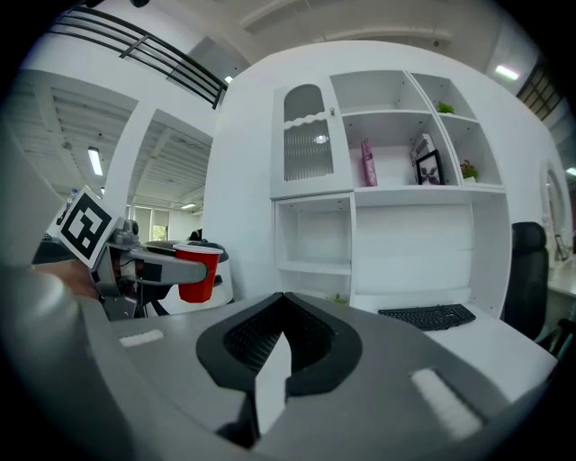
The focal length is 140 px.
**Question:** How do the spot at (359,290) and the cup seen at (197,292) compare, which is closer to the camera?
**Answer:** cup seen at (197,292)

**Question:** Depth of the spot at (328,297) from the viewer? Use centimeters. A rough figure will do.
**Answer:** 62

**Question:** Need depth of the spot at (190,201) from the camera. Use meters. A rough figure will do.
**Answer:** 4.14

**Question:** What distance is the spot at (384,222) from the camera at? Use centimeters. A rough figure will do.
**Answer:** 57

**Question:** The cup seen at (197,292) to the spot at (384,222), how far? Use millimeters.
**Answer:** 719

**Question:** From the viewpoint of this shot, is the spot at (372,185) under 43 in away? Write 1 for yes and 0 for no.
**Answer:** 1

